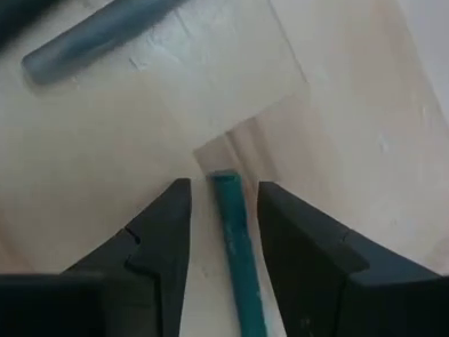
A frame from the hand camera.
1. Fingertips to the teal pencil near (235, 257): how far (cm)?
1.8 cm.
